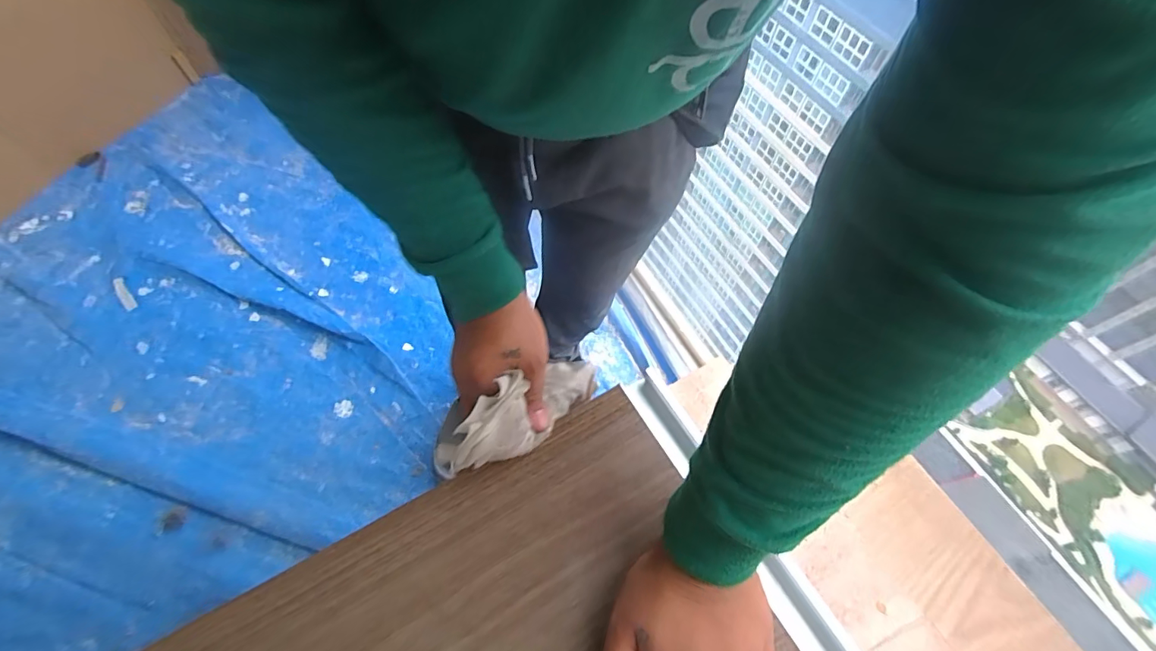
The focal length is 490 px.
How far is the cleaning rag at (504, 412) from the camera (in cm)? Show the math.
Endpoints: (432, 460), (595, 368)
Actual size ≈ 15.7 cm
Apparent size = √((595 − 432)² + (460 − 368)²) = 187 px
Depth = focal length × actual size ÷ apparent size = 490 × 15.7 ÷ 187 = 41.1 cm
